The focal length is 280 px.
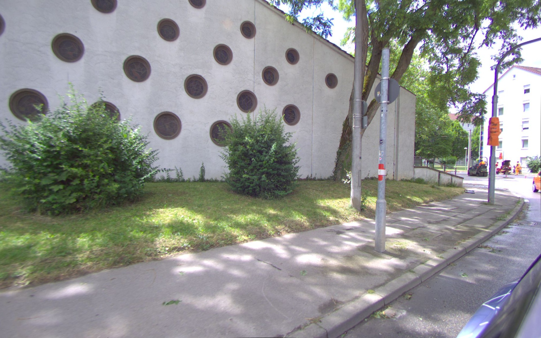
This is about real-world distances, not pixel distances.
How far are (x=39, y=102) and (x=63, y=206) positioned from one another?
6.13 metres

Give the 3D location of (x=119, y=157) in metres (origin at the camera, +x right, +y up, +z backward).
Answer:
(-2.85, 0.15, -5.40)

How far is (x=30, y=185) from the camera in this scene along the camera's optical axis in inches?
181

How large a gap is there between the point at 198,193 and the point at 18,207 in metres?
3.43

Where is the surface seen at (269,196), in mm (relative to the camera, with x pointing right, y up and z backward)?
(68, -776, -7312)

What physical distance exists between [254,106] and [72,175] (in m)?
7.66

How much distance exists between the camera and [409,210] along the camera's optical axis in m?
8.25

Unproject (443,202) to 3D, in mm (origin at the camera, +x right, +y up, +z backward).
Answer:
(6218, -1264, -9847)

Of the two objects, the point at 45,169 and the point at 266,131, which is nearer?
the point at 45,169

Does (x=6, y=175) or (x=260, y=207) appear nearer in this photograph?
(x=6, y=175)

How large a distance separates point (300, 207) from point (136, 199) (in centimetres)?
366

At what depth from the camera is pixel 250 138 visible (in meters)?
7.13

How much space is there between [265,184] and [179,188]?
248cm

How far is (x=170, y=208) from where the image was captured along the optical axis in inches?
216

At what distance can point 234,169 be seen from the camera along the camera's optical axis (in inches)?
312

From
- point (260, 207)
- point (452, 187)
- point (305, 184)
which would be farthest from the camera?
point (452, 187)

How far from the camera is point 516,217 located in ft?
26.7

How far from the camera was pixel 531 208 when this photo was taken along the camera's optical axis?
10169 mm

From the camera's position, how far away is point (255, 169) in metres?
7.32

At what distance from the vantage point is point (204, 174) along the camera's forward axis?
10791mm

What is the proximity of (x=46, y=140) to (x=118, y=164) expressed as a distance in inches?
47.8

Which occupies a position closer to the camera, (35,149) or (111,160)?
(35,149)

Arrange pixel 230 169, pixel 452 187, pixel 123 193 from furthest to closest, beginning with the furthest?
pixel 452 187 > pixel 230 169 > pixel 123 193
